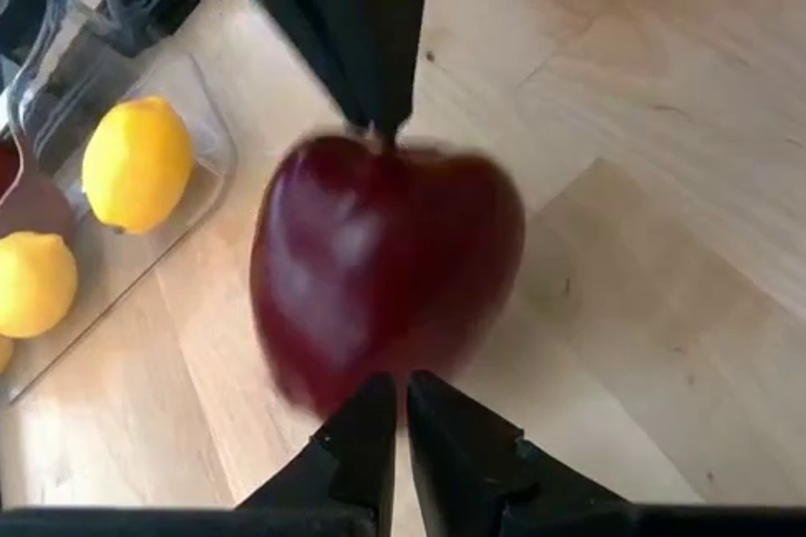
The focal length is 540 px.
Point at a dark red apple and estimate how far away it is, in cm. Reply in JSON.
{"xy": [390, 242], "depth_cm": 11.7}
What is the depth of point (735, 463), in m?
0.136
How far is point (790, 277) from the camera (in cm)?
14.0
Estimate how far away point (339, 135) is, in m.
0.136
